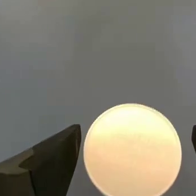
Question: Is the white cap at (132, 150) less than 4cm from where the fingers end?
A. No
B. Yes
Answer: B

